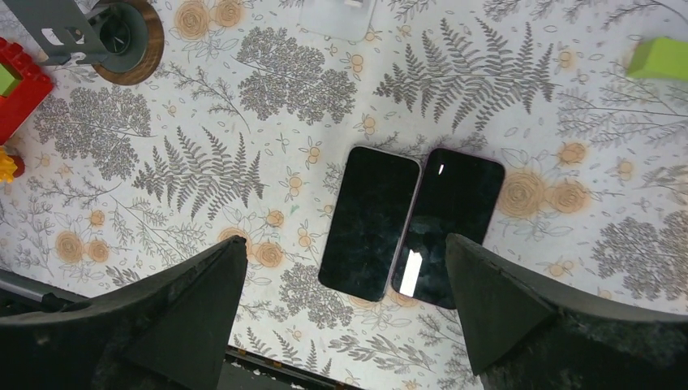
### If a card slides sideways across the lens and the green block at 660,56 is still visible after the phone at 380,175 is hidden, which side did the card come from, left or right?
left

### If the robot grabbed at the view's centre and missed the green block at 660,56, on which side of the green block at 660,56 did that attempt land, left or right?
left

